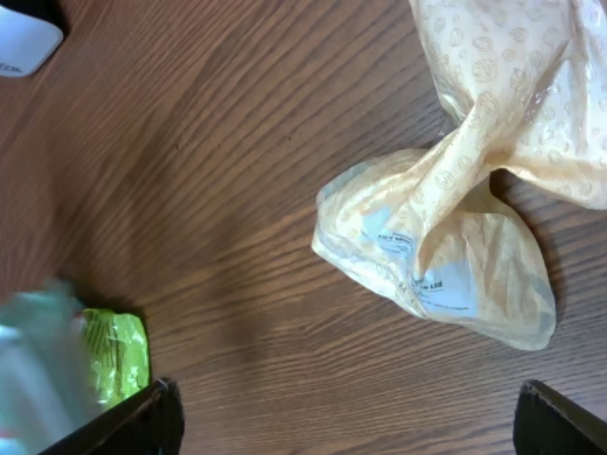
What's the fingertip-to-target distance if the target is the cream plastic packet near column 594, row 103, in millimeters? 144 millimeters away.
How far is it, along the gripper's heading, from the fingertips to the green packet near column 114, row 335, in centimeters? I'd say 26.7 centimeters.
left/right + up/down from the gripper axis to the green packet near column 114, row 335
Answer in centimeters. Go 21.9 centimeters left and 17.8 centimeters down.
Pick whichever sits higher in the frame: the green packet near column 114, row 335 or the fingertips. The green packet near column 114, row 335 is higher in the frame.
